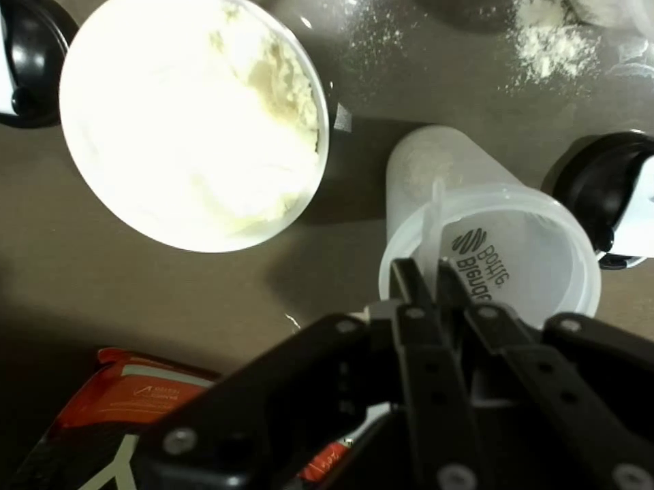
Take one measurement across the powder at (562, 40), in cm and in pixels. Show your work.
Physical size ≈ 5.2 cm
Edges: (515, 40), (593, 40)
Size in the image = 593 - 515 = 78 px
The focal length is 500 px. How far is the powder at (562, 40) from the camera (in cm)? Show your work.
Depth = focal length × physical size / size in the image = 500 × 5.2 / 78 = 33.3 cm
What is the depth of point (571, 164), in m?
0.369
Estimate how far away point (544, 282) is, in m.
0.250
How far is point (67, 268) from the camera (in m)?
0.431
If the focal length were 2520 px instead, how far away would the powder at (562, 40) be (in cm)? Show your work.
Depth = focal length × physical size / size in the image = 2520 × 5.2 / 78 = 168.0 cm
